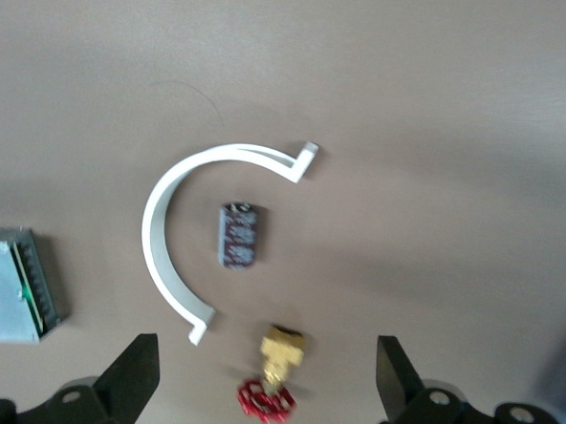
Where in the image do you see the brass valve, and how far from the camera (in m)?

<273, 378>, 0.314 meters

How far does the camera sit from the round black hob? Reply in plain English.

No round black hob in view, so I can't say.

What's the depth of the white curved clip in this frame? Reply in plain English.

Estimated at 0.324 meters.

